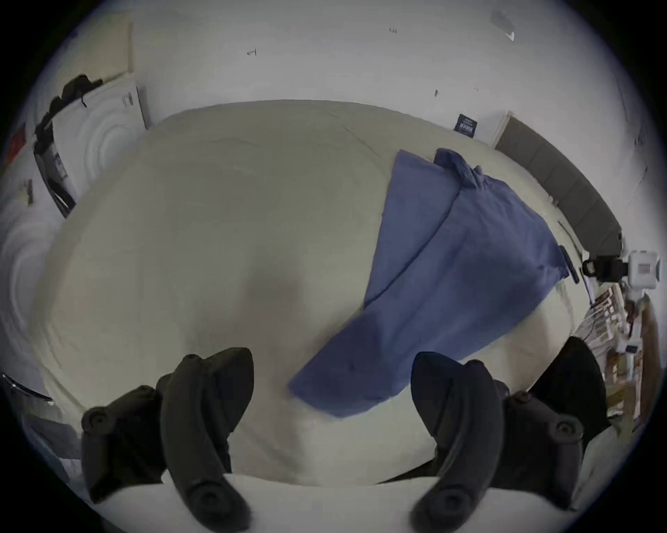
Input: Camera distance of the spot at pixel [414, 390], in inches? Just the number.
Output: 3.4
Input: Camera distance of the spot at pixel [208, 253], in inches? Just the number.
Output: 7.2
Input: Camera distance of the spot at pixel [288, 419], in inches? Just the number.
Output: 4.6
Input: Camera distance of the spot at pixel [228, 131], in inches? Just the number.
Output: 14.3
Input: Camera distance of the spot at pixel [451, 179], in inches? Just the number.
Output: 13.6
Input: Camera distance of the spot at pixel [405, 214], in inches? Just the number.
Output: 10.1
